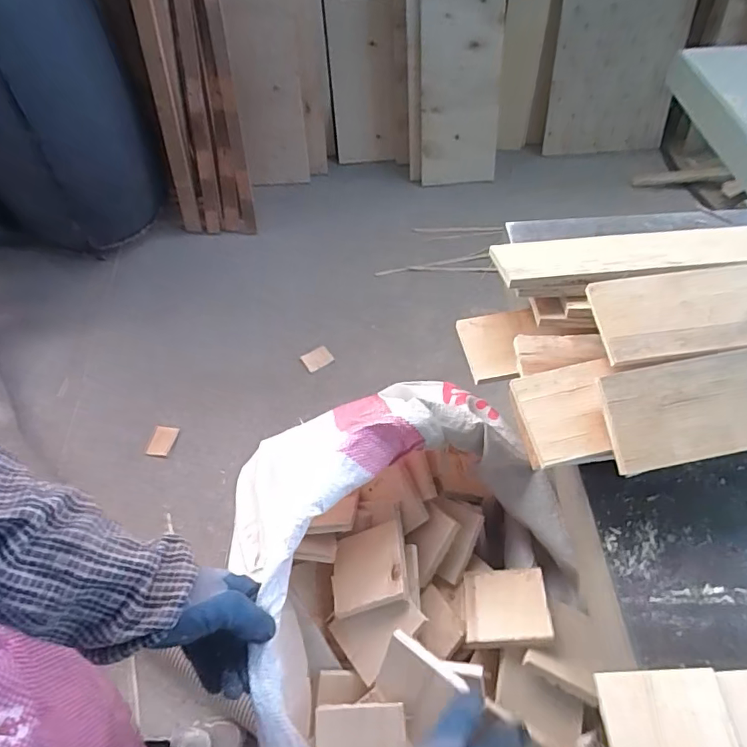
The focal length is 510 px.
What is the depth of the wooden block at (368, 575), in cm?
58.9
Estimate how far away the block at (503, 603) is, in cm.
56.9
